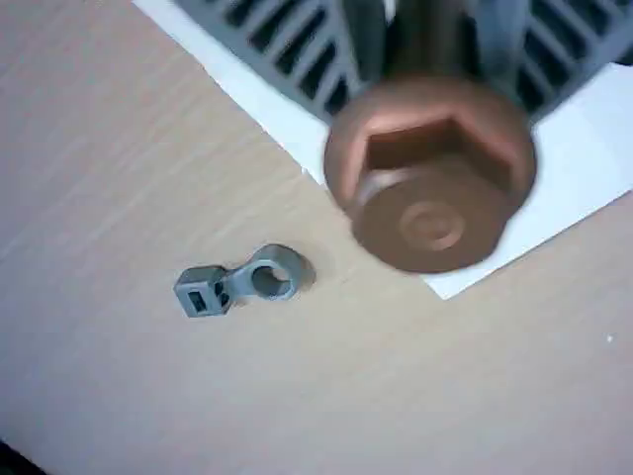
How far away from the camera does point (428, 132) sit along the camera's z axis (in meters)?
0.066

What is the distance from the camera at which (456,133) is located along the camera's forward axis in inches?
2.60

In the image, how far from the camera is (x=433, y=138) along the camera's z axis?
66mm
